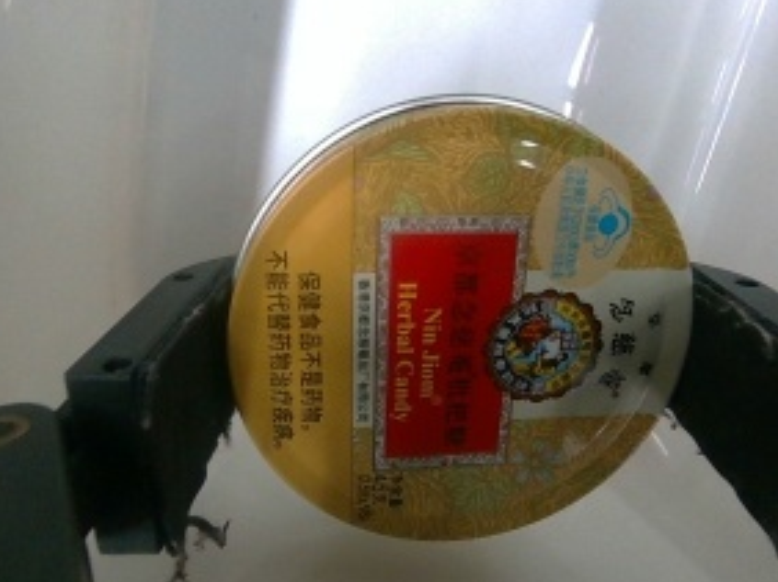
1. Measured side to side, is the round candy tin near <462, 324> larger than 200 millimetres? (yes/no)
No
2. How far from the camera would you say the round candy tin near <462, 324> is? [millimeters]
83
